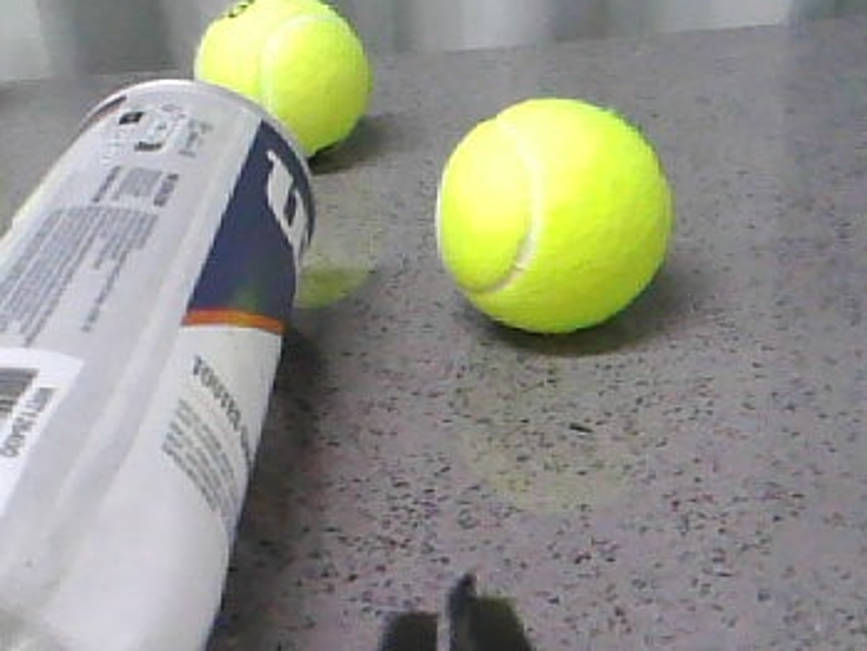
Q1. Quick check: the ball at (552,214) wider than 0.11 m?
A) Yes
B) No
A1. B

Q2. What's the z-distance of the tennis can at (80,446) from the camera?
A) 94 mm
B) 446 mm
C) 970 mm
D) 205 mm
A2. D

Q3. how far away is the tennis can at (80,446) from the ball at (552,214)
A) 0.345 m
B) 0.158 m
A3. B

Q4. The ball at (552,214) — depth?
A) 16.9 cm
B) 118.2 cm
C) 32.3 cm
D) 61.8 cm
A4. C

